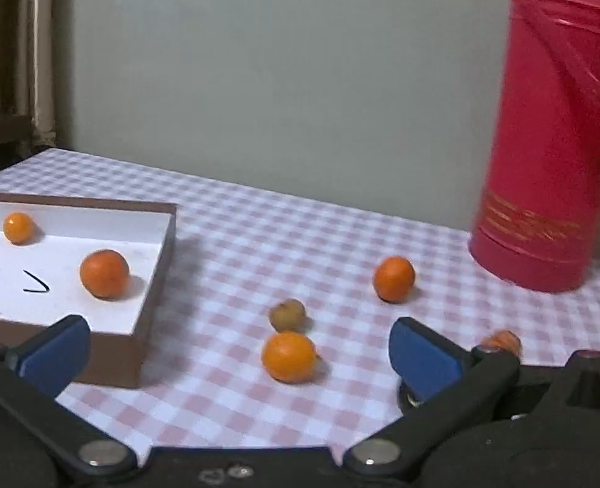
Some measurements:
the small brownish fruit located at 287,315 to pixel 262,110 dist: 15 inches
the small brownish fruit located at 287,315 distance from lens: 13 inches
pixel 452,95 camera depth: 21 inches
